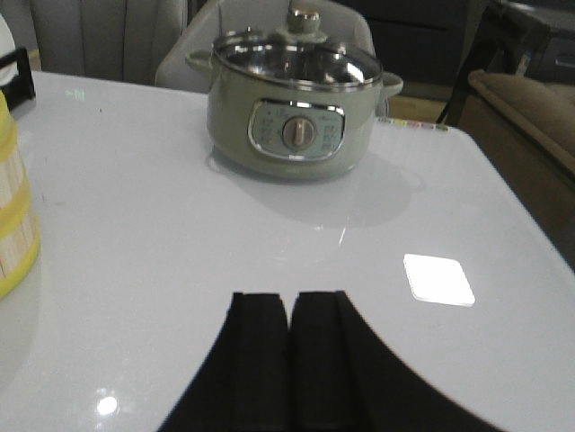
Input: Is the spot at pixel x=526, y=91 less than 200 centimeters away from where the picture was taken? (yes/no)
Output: yes
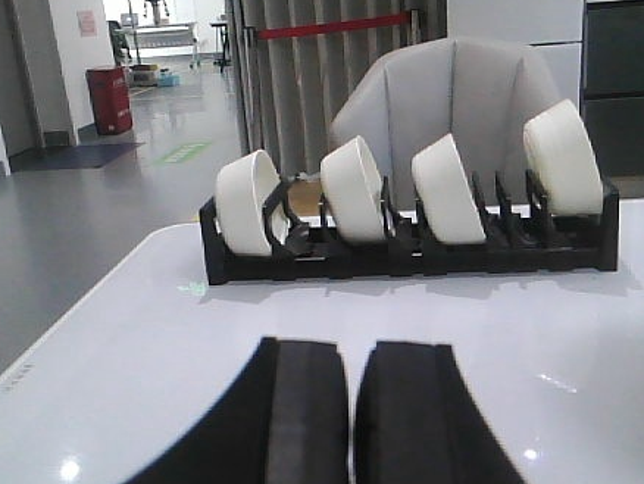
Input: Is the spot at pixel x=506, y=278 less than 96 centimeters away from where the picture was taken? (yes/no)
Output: yes
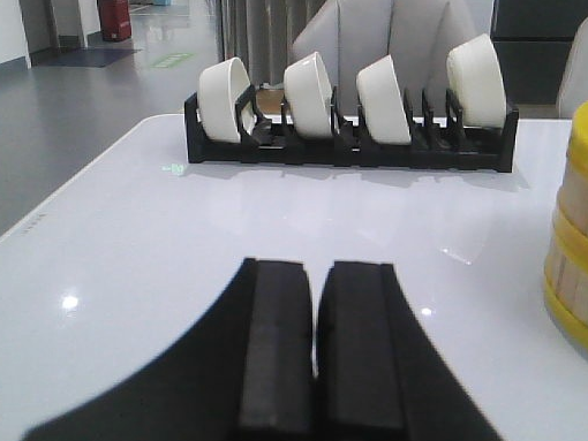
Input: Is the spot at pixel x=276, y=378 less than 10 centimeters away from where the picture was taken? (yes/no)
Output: yes
